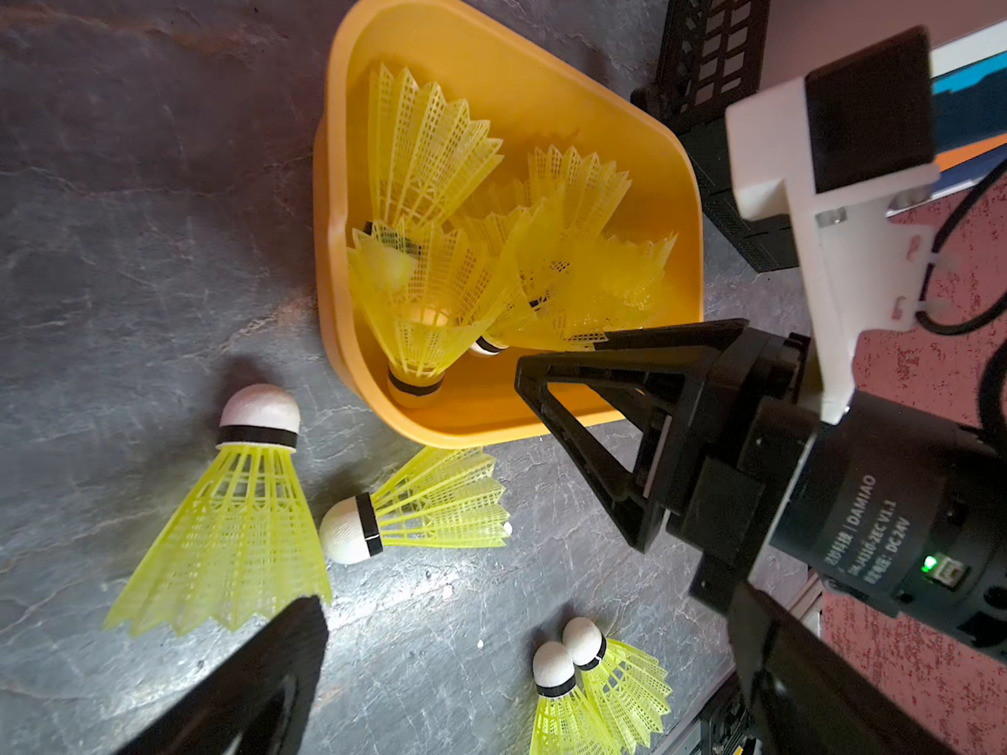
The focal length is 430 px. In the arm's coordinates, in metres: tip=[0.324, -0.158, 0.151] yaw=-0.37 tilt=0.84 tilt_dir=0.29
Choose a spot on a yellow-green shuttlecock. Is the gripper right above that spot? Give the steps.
Yellow-green shuttlecock: at (629, 690)
Going straight down, the gripper lands at: (342, 498)
Gap right in the picture ≈ 0.179 m
Gap up in the picture ≈ -0.148 m
Picture right, in the arm's axes = (cos(yaw), sin(yaw)) = (cos(-0.37), sin(-0.37)) = (0.932, -0.362)
Picture up, in the arm's axes = (-sin(yaw), cos(yaw)) = (0.362, 0.932)
Move = gap right × picture right + gap up × picture up = 0.179 × (0.932, -0.362) + (-0.148) × (0.362, 0.932) = (0.113, -0.203) m
Target = tip + move = (0.324, -0.158) + (0.113, -0.203) = (0.437, -0.361) m
Length of the move = √(0.113² + (-0.203)²) = 0.232 m
Lined up (within 0.02 m)? 0.232 ≥ 0.02, so no
